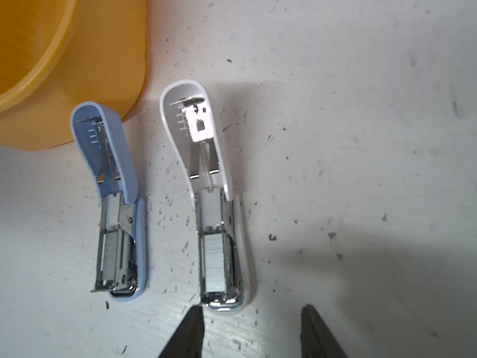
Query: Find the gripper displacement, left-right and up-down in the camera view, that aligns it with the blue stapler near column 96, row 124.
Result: Left: 3.7 in, up: 1.8 in
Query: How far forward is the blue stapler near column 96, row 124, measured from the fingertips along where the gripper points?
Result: 3.5 in
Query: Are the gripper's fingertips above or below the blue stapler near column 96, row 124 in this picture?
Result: Below
